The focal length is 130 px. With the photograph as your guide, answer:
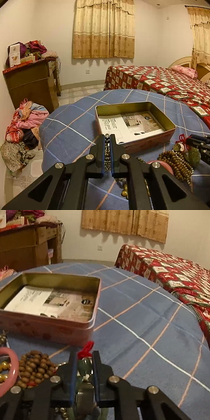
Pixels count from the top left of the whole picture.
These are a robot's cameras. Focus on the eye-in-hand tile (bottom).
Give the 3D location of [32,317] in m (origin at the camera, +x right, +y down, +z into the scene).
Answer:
(-0.098, 0.003, 0.156)

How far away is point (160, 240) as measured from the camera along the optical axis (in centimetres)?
196.0

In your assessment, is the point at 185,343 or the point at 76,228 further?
the point at 76,228

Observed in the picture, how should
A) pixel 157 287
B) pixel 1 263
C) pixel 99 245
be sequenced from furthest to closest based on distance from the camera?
pixel 99 245, pixel 1 263, pixel 157 287

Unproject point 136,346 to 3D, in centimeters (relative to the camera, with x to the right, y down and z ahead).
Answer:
(5.3, 5.0, 20.1)

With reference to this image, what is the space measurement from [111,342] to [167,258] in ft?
3.957

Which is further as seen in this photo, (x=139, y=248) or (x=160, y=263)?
(x=139, y=248)

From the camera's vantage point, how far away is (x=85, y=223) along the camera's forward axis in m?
1.724

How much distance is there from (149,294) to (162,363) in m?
0.210

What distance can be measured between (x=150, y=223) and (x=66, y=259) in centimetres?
169.7

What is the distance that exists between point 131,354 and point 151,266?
0.669 meters

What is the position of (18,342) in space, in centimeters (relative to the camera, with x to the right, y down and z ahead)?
(-13.5, 4.3, 16.8)

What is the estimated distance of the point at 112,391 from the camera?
2.75 inches

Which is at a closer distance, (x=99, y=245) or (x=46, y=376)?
(x=46, y=376)

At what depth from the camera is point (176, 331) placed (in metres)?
0.239

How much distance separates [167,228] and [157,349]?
256.3cm

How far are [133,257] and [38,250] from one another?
875 mm

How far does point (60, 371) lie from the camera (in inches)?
3.30

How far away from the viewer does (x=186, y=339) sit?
0.727 feet

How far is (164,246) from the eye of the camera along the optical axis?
209.9cm

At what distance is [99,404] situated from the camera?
0.063 metres

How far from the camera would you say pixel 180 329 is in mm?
243

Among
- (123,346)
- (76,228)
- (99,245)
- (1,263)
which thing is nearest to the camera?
(123,346)
